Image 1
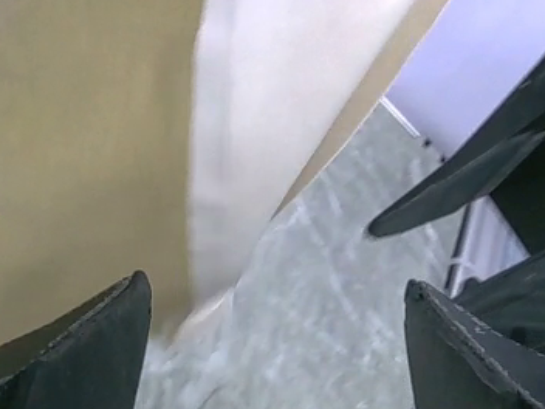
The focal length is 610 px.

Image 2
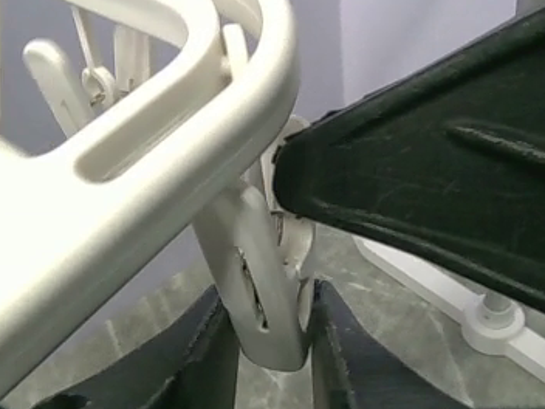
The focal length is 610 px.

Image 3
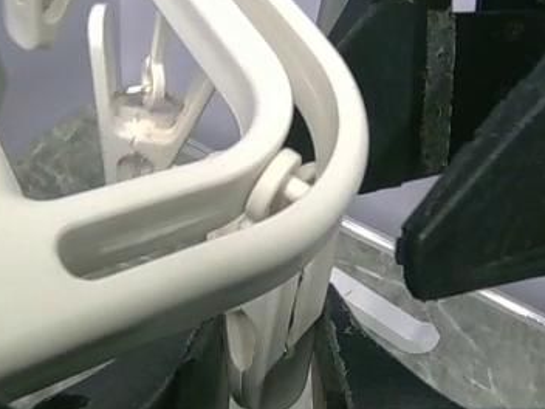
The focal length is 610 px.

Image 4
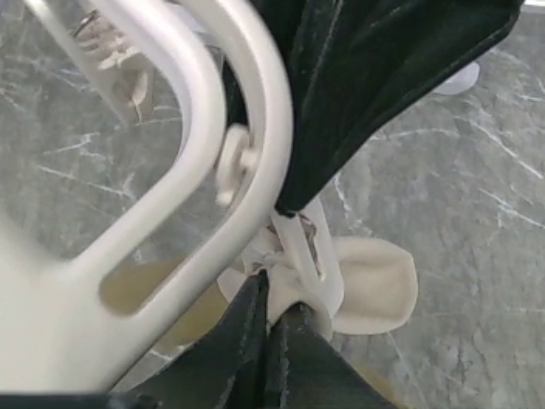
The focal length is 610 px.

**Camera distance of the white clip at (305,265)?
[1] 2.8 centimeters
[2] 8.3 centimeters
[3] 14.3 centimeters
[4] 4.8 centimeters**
[3]

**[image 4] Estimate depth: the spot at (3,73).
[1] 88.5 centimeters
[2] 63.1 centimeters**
[2]

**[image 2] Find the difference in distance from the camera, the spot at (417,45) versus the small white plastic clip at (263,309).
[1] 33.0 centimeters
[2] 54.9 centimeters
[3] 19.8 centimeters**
[2]

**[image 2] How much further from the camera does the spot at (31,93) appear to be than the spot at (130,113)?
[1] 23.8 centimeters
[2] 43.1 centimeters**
[2]

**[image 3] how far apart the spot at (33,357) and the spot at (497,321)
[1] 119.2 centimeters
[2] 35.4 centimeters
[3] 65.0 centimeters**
[3]

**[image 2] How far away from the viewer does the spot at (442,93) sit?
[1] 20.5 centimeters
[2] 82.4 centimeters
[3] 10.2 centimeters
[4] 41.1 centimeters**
[3]

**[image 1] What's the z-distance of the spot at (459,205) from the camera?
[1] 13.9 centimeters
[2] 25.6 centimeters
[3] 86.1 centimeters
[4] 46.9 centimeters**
[2]

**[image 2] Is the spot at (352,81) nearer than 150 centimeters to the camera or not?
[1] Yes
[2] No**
[1]

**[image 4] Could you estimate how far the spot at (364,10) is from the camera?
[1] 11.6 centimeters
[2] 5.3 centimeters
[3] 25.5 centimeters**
[1]

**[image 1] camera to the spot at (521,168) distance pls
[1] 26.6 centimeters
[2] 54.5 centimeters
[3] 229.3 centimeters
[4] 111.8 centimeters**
[1]

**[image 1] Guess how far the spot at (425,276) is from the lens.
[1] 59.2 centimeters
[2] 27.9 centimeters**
[1]

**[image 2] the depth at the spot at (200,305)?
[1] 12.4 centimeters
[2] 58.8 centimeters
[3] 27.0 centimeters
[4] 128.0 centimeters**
[1]

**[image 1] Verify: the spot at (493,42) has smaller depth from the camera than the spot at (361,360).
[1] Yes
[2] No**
[2]

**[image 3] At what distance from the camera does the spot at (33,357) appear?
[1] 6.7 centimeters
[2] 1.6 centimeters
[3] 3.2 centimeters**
[1]

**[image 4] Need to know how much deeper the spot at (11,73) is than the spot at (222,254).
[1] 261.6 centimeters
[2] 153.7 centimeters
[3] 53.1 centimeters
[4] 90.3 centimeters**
[3]

